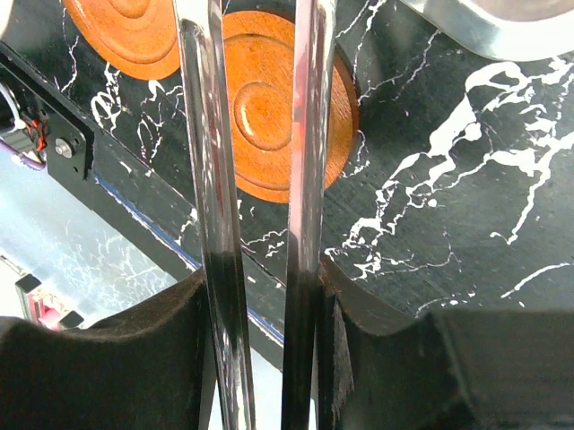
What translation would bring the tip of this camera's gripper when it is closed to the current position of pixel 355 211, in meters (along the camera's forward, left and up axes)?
(0.068, -0.050, 0.021)

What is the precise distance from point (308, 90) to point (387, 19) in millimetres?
98

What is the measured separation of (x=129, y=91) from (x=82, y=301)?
48.6 cm

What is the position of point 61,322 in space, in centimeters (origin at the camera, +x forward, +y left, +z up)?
(64.4, 41.8, -19.3)

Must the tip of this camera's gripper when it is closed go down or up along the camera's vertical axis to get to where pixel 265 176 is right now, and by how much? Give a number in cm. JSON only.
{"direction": "up", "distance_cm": 4.3}

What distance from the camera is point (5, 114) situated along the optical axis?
12.22 inches

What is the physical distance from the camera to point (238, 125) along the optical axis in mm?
215

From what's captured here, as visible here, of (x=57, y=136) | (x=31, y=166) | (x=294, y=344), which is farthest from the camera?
(x=31, y=166)

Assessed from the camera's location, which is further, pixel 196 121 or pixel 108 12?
pixel 108 12

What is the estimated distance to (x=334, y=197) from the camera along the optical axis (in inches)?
8.63

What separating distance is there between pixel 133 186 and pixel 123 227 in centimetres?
7.0

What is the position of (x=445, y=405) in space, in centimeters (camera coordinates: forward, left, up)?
(3.5, -1.6, -1.9)

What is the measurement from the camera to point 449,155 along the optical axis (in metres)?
0.172

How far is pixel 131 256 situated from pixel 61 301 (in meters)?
0.382

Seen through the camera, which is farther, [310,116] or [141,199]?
[141,199]

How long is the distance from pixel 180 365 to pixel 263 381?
1.251 feet

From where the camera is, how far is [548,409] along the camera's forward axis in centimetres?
2.9

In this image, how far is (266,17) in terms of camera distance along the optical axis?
0.165 m

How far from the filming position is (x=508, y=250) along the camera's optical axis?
0.606 ft

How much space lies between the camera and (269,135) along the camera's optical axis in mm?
210

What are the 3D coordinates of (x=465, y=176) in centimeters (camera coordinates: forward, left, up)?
(17.4, -8.8, 2.1)

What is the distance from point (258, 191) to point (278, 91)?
67mm

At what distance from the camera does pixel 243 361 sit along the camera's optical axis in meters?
0.104

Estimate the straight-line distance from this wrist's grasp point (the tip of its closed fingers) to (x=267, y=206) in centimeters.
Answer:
10.5

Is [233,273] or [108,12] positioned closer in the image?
[233,273]

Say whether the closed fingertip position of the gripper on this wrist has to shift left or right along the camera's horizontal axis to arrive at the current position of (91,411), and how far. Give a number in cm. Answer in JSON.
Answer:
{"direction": "left", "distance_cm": 1.7}

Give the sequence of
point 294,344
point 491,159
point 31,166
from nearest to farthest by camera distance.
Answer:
point 294,344 < point 491,159 < point 31,166
